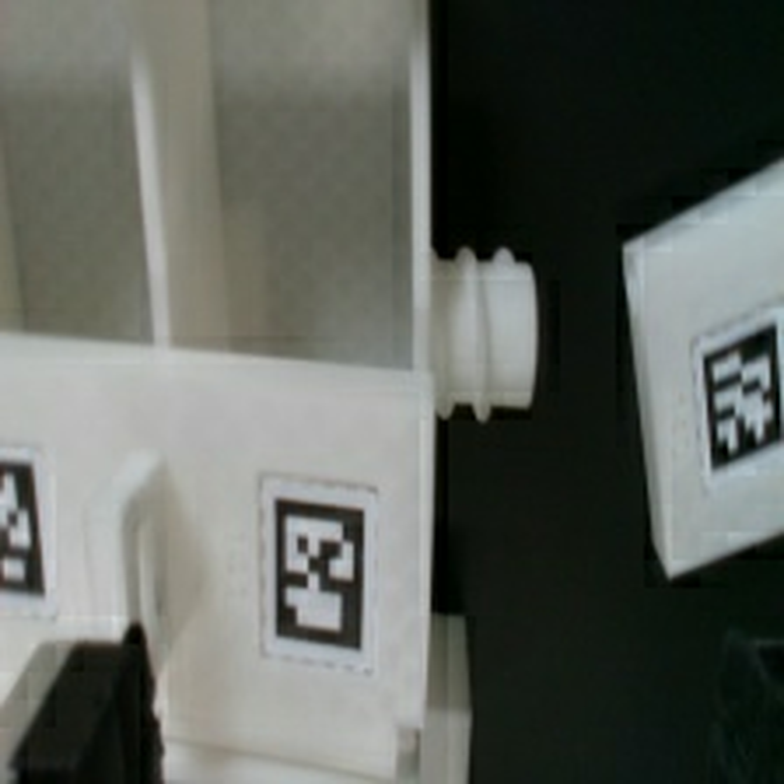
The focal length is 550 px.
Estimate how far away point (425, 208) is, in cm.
12.0
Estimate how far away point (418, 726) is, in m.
0.128
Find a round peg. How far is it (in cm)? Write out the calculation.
Pixel: (491, 327)
Edge pixels: (432, 334), (537, 334)
Size in the image = 537 - 432 = 105 px
Physical size ≈ 2.5 cm
Depth = focal length · physical size / size in the image = 550 · 2.5 / 105 = 13.1 cm
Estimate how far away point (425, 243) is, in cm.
12.1
